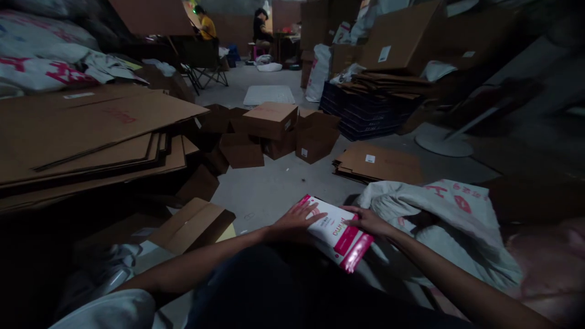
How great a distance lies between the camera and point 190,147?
1.937ft

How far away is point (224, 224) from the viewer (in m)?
0.627

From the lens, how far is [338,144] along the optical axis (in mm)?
1136

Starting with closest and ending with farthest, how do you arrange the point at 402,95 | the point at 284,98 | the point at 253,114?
the point at 253,114, the point at 402,95, the point at 284,98

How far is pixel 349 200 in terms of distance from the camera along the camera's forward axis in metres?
0.792

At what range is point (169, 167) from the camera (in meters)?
0.492

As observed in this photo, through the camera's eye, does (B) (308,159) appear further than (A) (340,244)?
Yes

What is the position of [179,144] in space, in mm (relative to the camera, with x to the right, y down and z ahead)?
(-435, -102, 568)

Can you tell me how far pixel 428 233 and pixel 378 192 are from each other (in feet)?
0.651

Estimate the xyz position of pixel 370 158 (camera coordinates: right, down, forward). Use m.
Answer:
(0.513, -0.048, 0.891)

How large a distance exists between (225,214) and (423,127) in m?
1.908

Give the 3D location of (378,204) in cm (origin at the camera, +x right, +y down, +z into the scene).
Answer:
(30.1, 17.7, 47.4)

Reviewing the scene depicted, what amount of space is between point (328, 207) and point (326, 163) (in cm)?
57.7

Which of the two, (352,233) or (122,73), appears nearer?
(352,233)

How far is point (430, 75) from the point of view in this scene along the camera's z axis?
3.993 ft

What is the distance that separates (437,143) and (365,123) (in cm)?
64.6

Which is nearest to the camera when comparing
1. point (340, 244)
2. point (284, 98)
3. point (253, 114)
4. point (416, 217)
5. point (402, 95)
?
point (340, 244)

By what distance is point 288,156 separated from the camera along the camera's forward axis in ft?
3.503

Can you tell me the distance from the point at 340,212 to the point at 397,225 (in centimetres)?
21.5

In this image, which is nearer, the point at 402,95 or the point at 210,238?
the point at 210,238

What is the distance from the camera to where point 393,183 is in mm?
538

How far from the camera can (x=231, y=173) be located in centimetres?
94.7

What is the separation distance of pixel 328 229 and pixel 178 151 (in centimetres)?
63.8
